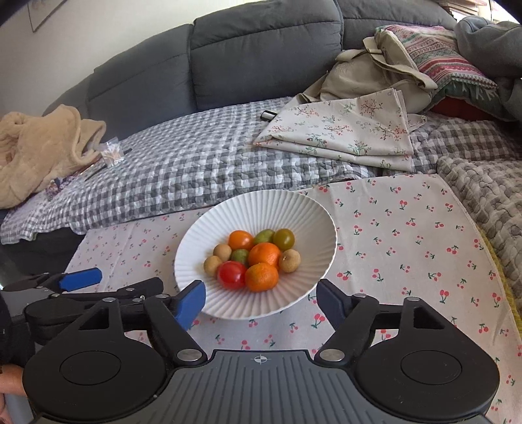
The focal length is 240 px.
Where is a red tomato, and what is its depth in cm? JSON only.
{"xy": [231, 273], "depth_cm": 27.9}
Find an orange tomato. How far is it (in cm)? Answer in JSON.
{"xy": [240, 239], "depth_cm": 33.6}
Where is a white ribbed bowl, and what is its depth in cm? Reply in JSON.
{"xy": [253, 212], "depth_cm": 37.9}
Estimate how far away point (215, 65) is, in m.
0.753
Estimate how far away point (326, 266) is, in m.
0.257
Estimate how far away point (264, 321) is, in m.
0.273
